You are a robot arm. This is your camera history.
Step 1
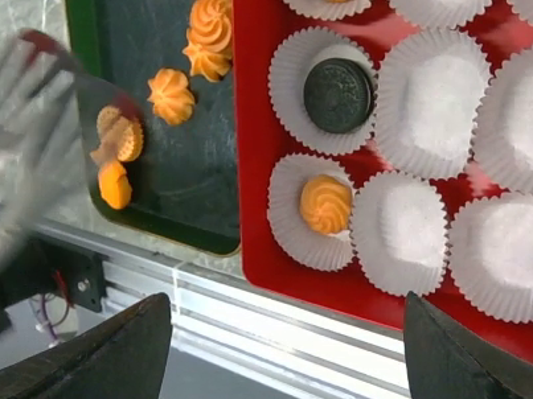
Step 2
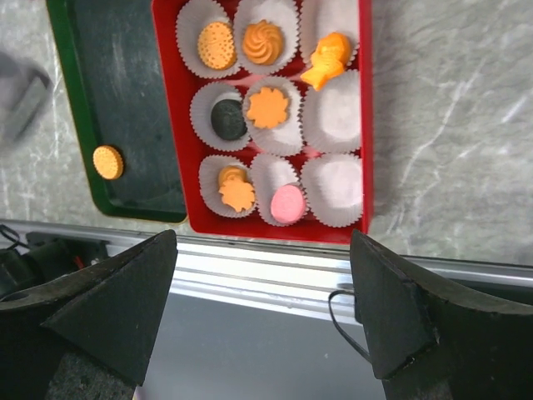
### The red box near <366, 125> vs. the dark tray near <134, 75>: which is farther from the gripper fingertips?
The dark tray

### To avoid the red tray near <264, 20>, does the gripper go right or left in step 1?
Right

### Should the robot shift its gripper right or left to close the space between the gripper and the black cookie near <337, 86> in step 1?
Right

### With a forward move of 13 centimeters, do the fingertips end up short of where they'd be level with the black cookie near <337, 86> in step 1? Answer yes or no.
Yes

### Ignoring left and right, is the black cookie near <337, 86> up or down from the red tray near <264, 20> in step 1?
Down

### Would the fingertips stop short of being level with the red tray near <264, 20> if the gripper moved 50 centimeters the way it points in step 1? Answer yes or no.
No

